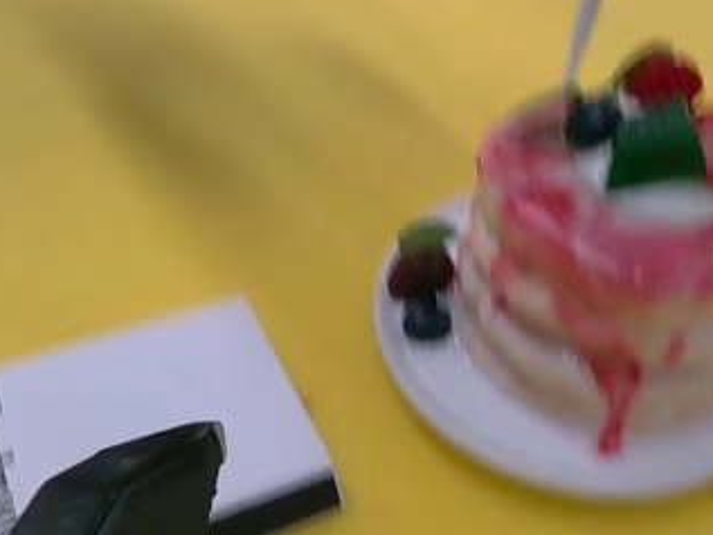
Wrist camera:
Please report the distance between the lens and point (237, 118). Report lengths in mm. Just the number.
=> 336
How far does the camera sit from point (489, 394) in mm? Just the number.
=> 235
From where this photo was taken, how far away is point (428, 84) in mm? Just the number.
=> 360
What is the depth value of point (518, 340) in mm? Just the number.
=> 225
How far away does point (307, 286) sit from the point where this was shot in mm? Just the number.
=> 275
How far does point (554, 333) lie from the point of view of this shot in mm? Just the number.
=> 216
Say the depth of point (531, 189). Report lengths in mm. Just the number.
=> 210
